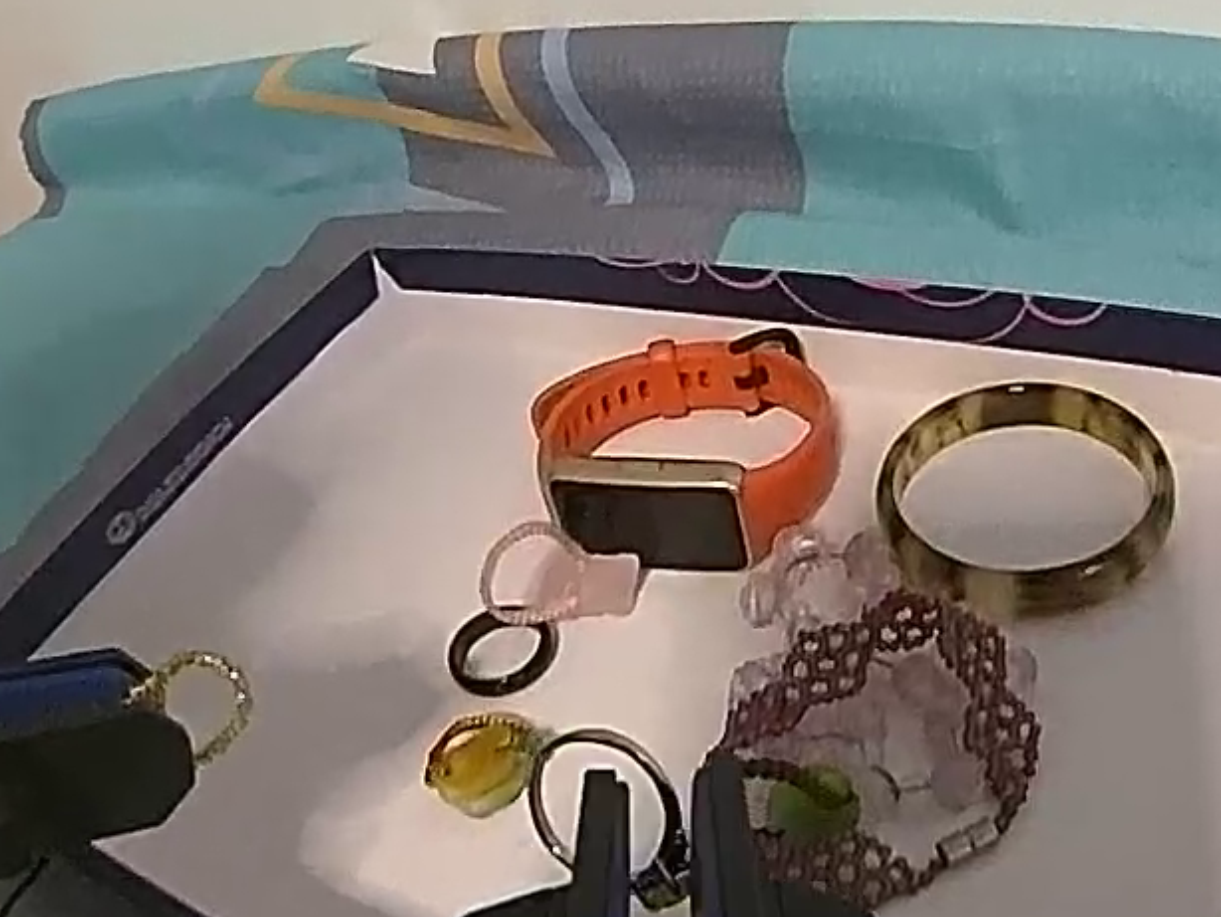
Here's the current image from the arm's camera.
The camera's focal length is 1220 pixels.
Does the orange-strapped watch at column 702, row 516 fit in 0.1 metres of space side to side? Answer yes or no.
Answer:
yes
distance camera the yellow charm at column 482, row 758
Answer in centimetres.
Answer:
I'd estimate 21.9 centimetres.
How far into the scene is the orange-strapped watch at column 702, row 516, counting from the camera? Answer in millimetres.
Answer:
The orange-strapped watch at column 702, row 516 sits about 242 millimetres away.
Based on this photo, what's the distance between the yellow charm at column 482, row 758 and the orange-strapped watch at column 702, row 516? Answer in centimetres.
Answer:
Approximately 6.5 centimetres.
